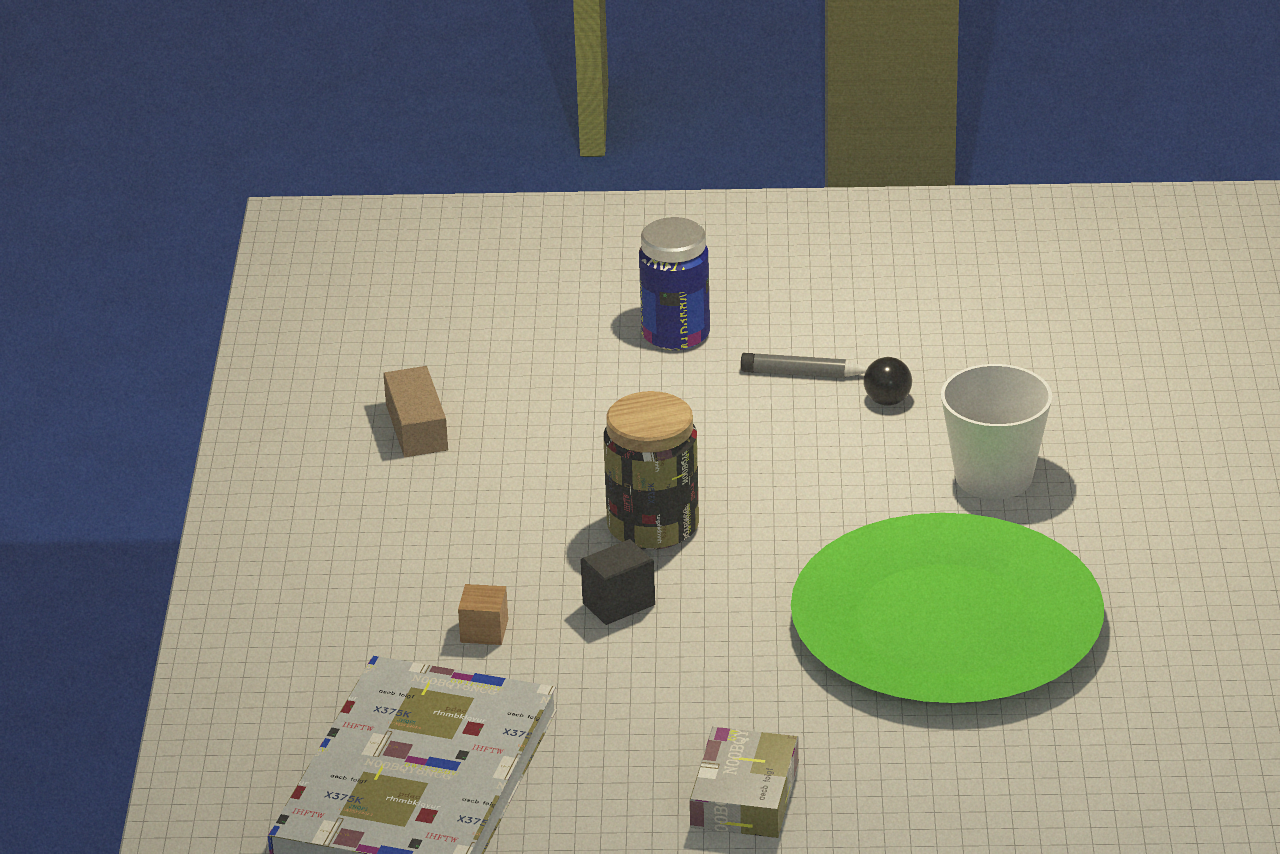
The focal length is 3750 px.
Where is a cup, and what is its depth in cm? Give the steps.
Pixel: (995, 427)
Edge pixels: (996, 364), (996, 498)
Size in the image = 498 - 364 = 134 px
Real size ≈ 11.4 cm
Depth = focal length * real size / size in the image = 3750 * 11.4 / 134 = 319.0 cm
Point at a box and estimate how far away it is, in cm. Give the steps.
Pixel: (415, 411)
Edge pixels: (391, 419), (440, 403)
Size in the image = sqrt((440 - 391)^2 + (419 - 403)^2) = 52 px
Real size ≈ 4.5 cm
Depth = focal length * real size / size in the image = 3750 * 4.5 / 52 = 324.5 cm
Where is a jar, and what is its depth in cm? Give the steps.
Pixel: (651, 470)
Edge pixels: (648, 391), (654, 549)
Size in the image = sqrt((654 - 648)^2 + (549 - 391)^2) = 158 px
Real size ≈ 12.9 cm
Depth = focal length * real size / size in the image = 3750 * 12.9 / 158 = 306.2 cm
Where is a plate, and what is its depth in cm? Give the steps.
Pixel: (947, 607)
Edge pixels: (791, 608), (1103, 608)
Size in the image = 1103 - 791 = 312 px
Real size ≈ 24.6 cm
Depth = focal length * real size / size in the image = 3750 * 24.6 / 312 = 295.7 cm
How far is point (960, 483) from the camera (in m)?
3.12
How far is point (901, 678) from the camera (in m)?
2.90
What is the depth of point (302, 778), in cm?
280.0
